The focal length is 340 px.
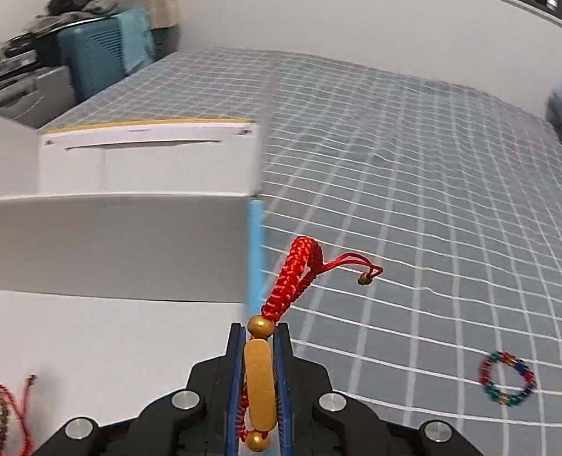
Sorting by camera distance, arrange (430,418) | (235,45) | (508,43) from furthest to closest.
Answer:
(235,45), (508,43), (430,418)

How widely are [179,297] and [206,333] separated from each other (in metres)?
0.046

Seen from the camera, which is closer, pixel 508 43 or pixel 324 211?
pixel 324 211

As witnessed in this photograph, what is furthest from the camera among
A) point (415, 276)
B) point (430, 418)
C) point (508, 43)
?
point (508, 43)

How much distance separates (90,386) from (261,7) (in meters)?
1.232

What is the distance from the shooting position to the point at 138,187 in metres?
0.450

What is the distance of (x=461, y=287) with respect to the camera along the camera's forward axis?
0.351 m

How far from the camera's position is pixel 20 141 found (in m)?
0.370

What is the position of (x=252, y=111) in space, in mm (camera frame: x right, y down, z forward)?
(-65, -281, 785)

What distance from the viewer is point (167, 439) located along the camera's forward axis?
57mm

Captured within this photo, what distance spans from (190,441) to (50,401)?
0.790ft

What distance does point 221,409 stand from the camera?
70 millimetres

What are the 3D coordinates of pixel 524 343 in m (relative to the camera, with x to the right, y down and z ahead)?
(0.264, 0.117, 0.283)

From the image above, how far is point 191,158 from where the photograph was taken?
18.00 inches

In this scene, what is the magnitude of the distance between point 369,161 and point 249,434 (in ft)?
1.882

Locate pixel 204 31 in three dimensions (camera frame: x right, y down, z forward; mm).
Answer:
(-284, -772, 1148)

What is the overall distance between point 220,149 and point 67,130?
0.248m

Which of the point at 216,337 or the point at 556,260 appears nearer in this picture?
the point at 216,337

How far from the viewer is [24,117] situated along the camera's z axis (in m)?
0.698

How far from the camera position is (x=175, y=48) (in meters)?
1.222

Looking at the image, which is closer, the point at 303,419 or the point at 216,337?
the point at 303,419

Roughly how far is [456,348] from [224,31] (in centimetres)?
126.4

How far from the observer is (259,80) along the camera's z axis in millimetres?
935
